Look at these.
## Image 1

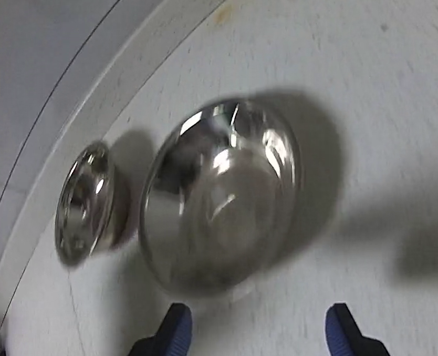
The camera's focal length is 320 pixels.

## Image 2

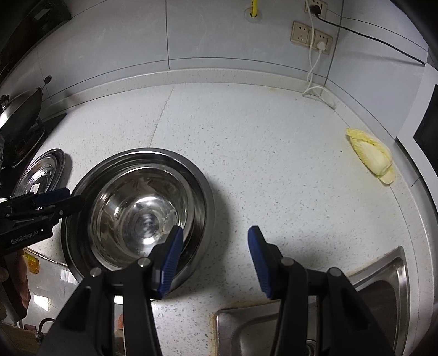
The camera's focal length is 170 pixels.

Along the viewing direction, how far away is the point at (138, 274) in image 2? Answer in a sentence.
The point at (138, 274) in image 2 sits about 0.063 meters away.

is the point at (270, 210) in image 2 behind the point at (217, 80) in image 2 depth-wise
no

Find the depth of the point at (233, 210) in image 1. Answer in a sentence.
Its depth is about 0.214 meters.

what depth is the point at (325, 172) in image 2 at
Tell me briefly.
0.272 meters from the camera.

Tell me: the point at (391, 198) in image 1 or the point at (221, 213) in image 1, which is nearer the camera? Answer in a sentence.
The nearer one is the point at (391, 198) in image 1.

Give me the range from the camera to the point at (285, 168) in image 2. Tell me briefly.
Depth: 0.271 meters.

